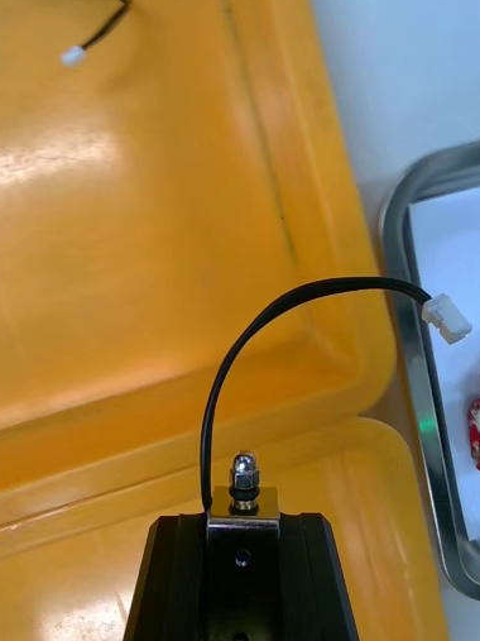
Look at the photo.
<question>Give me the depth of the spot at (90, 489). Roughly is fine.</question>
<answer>Around 214 mm</answer>
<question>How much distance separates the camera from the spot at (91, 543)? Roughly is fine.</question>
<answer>Around 289 mm</answer>
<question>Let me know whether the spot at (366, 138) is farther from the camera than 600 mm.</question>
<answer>No</answer>
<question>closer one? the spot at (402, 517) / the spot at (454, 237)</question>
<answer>The spot at (402, 517)</answer>
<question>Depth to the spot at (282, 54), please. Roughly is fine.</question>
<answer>Around 184 mm</answer>
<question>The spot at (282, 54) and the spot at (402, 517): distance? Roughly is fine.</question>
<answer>Around 206 mm</answer>
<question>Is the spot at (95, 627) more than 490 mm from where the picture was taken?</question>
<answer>No</answer>
